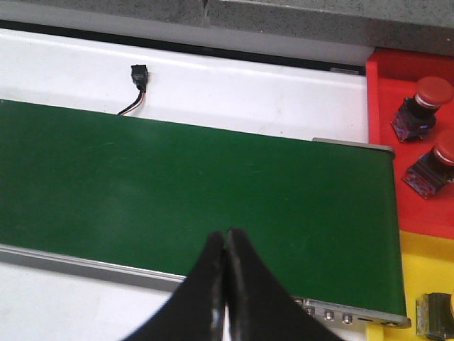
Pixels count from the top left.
### With the camera's rightward direction counted as positive, is the sideways correction the gripper needs to line up with the red button near (434, 90) negative or positive?
Positive

### If you push the red button near (434, 90) toward the centre of the photo, on which side of it are you, right or left?
Right

